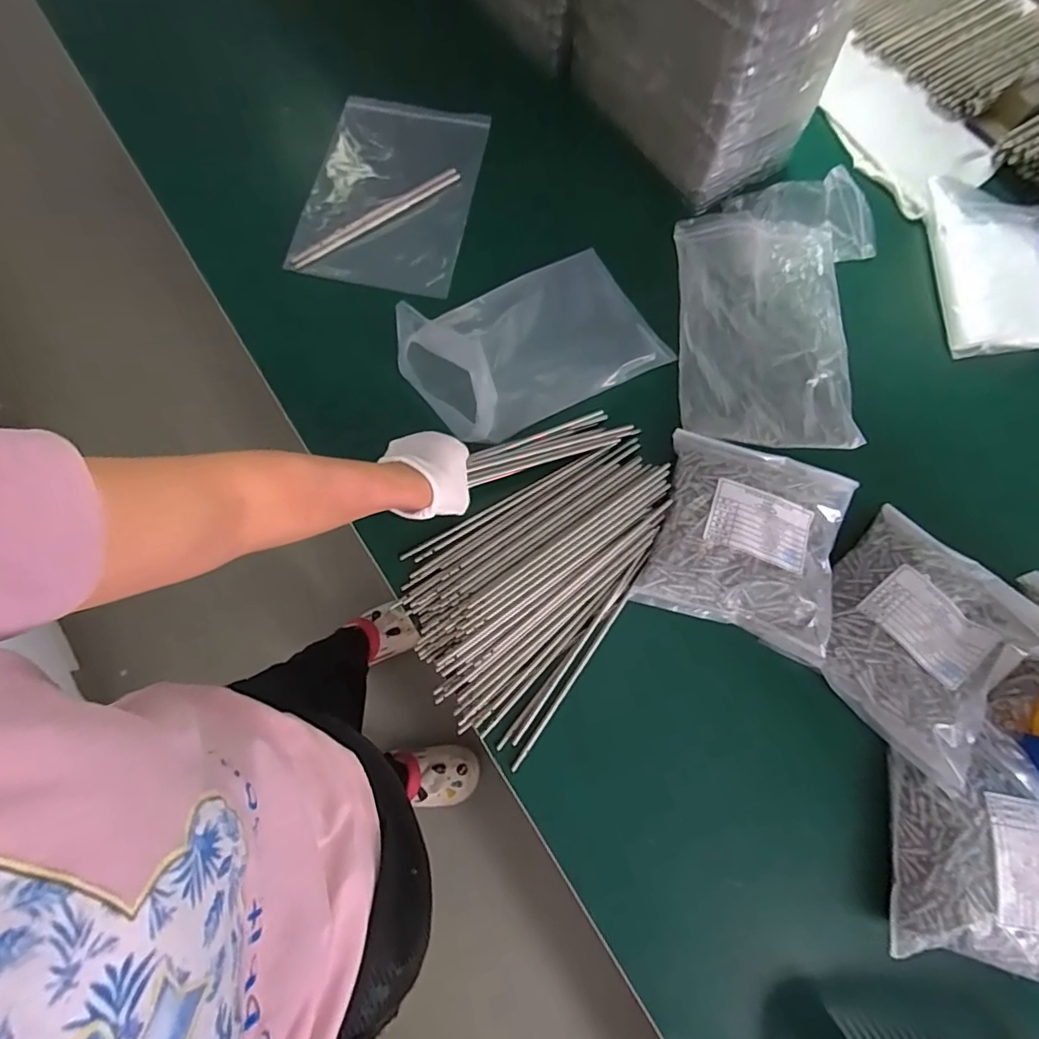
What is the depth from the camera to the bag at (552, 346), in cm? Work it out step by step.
Edge pixels: (414, 389), (622, 292)
True size across the view ≈ 25.7 cm
Apparent size = sqrt((622 - 414)^2 + (389 - 292)^2) = 230 px
Focal length ≈ 550 px
Depth = focal length * true size / apparent size = 550 * 25.7 / 230 = 61.5 cm
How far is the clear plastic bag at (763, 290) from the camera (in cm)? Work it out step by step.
Edge pixels: (774, 183), (774, 448)
True size across the view ≈ 31.4 cm
Apparent size = 448 - 183 = 265 px
Depth = focal length * true size / apparent size = 550 * 31.4 / 265 = 65.2 cm
